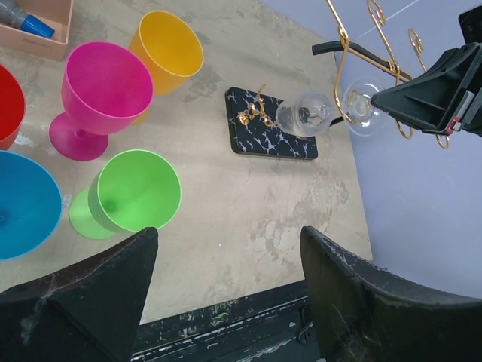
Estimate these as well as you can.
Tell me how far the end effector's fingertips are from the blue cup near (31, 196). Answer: About 0.227 m
